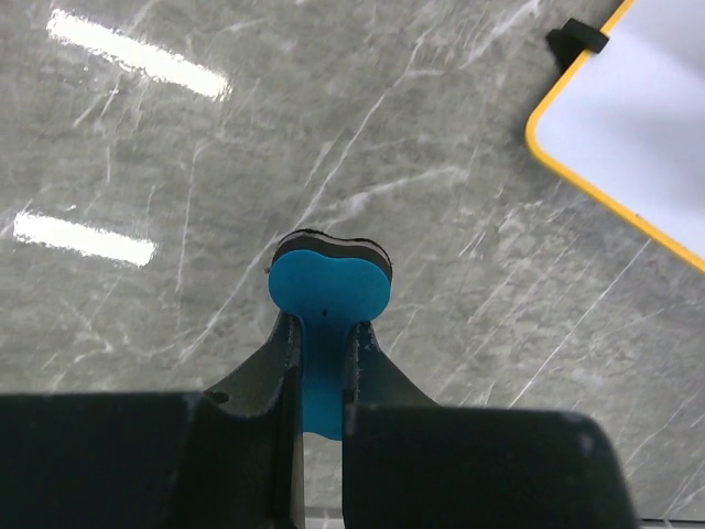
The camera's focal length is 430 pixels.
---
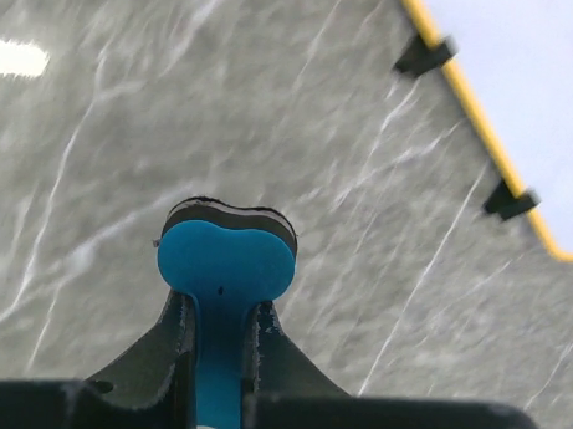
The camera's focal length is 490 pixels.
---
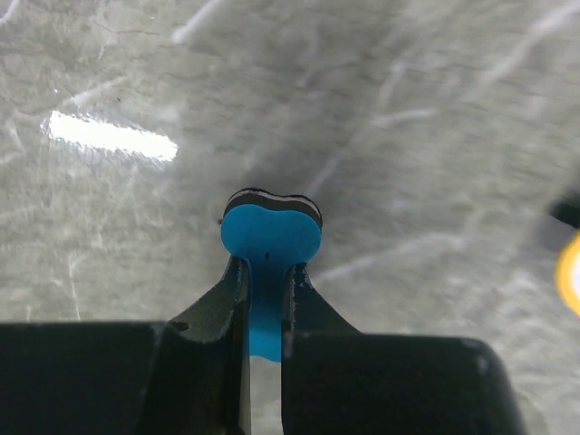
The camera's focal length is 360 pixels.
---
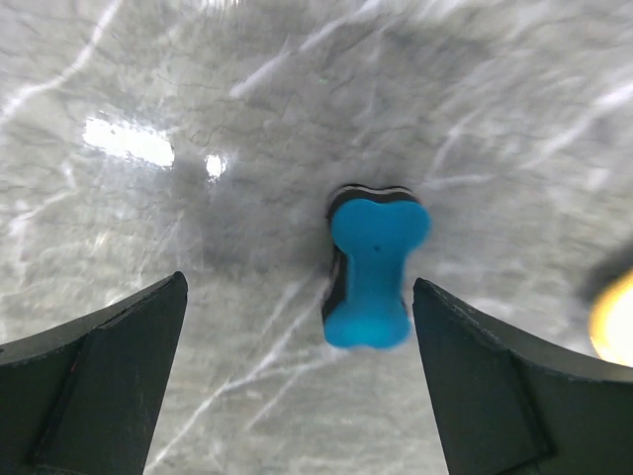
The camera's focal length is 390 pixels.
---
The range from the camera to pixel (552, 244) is 7.1 in.
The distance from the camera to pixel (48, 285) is 6.6 in.
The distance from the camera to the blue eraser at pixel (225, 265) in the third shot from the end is 4.9 in.
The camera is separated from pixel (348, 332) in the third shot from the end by 15.4 in.
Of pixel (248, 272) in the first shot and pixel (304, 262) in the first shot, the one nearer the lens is pixel (304, 262) in the first shot.
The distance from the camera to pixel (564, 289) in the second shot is 19.6 in.
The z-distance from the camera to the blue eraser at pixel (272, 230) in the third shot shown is 4.9 in.
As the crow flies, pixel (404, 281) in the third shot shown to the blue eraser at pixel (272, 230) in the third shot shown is 4.2 in.
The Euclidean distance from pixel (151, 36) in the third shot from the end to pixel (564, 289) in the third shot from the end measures 17.8 in.
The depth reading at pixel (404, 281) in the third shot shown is 7.8 in.
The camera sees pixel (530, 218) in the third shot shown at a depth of 7.5 in.
